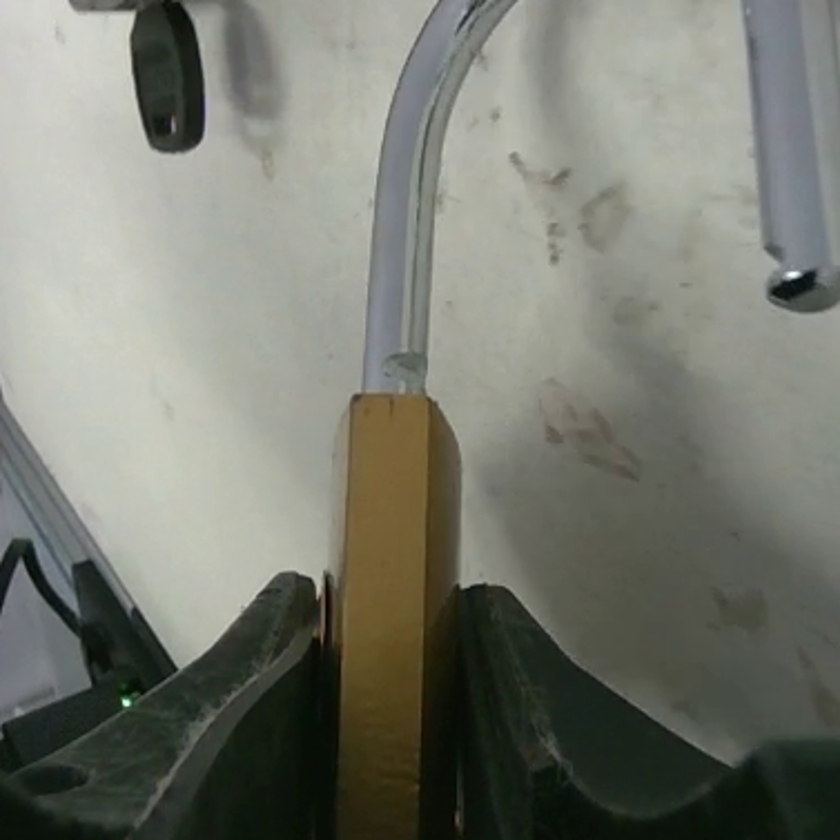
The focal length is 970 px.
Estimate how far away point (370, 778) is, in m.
0.10
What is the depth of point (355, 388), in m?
0.20
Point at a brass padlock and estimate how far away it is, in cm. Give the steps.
Pixel: (386, 818)
Edges: (326, 639), (455, 643)
Span in pixels = sqrt((455 - 326)**2 + (643 - 639)**2) = 129 px
Actual span ~ 1.4 cm
Depth = focal length * actual span / span in pixels = 970 * 1.4 / 129 = 10.5 cm
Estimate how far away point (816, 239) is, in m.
0.08
